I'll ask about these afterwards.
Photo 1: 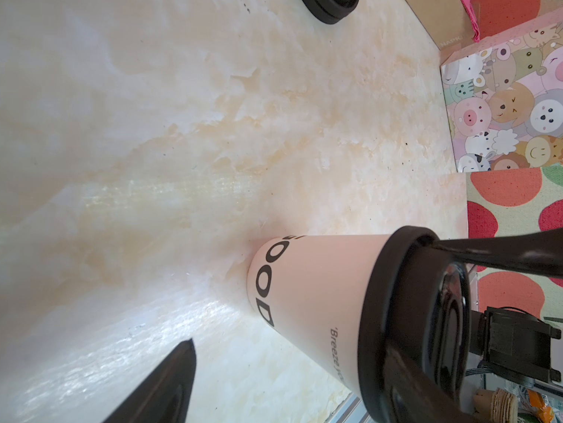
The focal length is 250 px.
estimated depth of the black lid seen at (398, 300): 98 millimetres
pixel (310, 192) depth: 229 millimetres
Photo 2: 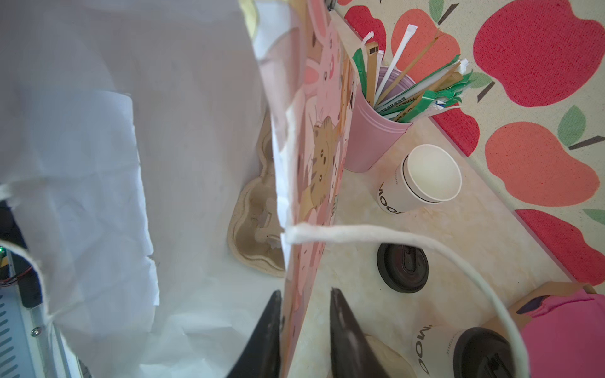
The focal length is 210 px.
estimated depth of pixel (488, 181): 518 millimetres
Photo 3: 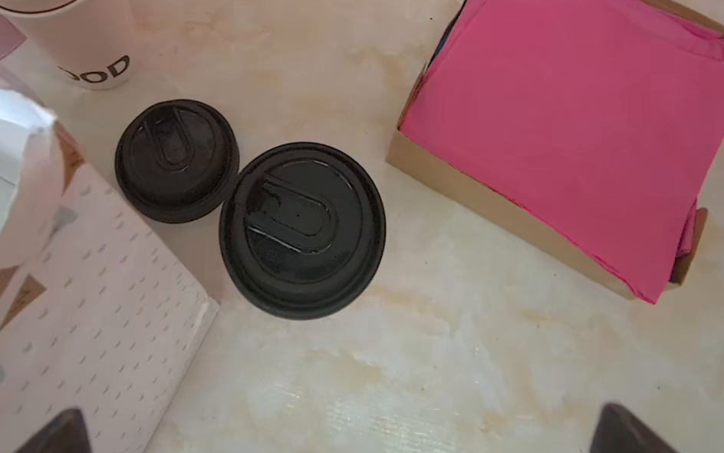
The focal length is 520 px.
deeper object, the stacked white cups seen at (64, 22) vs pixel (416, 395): pixel (416, 395)
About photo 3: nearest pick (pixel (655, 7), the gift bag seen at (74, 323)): the gift bag seen at (74, 323)
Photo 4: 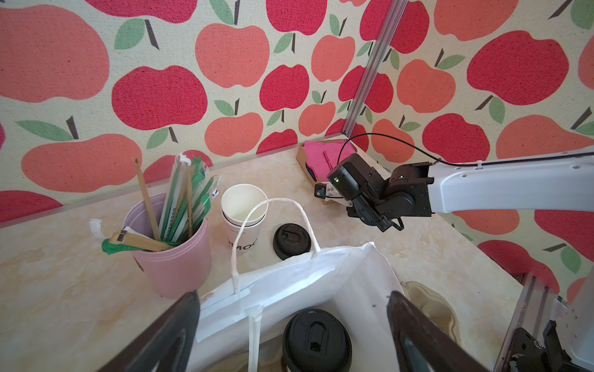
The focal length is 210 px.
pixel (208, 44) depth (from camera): 454 millimetres
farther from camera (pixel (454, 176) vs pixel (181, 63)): pixel (181, 63)
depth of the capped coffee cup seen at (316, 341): 260 millimetres
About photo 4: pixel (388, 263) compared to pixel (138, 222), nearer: pixel (388, 263)
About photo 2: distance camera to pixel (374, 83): 290 millimetres
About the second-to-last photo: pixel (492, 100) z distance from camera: 374 millimetres
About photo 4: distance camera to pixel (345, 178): 376 millimetres
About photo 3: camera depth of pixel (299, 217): 264 millimetres
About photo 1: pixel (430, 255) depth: 106 millimetres
